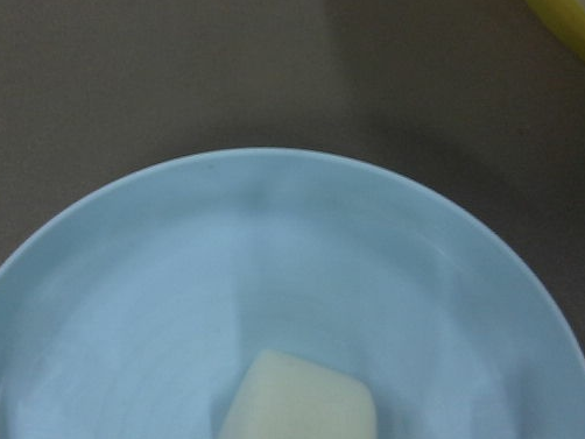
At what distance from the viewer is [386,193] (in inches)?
5.74

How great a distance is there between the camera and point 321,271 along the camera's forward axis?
6.20 inches

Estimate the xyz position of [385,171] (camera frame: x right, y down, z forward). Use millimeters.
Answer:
(24, -12, 141)

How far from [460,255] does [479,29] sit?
0.067 metres

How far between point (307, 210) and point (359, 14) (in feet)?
0.196

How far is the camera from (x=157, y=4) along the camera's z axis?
0.508ft

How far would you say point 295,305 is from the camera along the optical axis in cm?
15.8

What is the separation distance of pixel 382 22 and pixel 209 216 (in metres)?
0.076

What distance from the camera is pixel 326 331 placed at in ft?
0.522

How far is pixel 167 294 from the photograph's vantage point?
15.6 centimetres

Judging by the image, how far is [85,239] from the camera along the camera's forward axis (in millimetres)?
145

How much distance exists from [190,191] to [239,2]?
58mm

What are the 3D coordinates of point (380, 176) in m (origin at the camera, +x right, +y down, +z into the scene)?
(0.023, -0.011, 0.142)

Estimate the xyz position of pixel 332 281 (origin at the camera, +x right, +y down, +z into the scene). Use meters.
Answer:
(0.012, 0.018, 0.158)

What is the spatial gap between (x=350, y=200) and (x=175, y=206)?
0.048m

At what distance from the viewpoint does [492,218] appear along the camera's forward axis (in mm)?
163

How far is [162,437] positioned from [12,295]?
0.059 meters

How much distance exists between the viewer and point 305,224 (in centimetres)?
15.5
